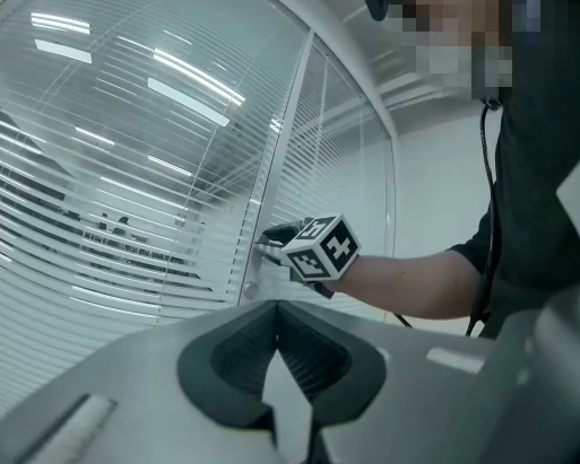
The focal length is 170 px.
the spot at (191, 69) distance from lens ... 25.9 cm.
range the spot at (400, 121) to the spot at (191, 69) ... 153.4 cm.
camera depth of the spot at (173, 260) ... 28.0 cm.
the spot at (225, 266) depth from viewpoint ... 35.2 cm.
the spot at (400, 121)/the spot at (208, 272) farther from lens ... The spot at (400, 121).
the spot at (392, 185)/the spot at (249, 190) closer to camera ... The spot at (249, 190).
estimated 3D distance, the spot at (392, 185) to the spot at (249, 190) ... 105.8 cm.
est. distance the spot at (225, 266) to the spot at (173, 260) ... 10.9 cm.
